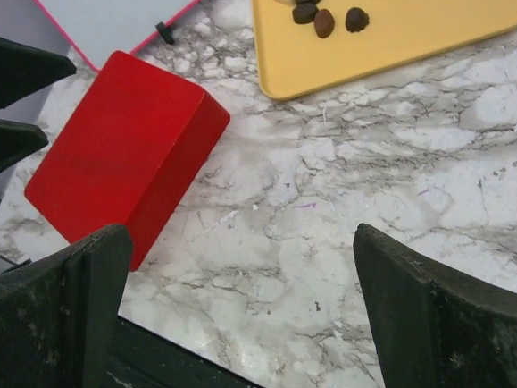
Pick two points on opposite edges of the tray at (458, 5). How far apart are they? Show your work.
Physical size ~ 28.8 cm
Edges: (255, 33), (497, 33)
Size in pixels = 497 - 255 = 242 px
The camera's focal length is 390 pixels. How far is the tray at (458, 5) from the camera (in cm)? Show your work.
Distance = focal length * physical size / size in pixels = 390 * 28.8 / 242 = 46.4 cm
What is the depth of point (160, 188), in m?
0.464
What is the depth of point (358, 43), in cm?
46.4
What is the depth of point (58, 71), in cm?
29.3
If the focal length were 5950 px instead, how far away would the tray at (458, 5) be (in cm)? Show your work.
Distance = focal length * physical size / size in pixels = 5950 * 28.8 / 242 = 708.1 cm
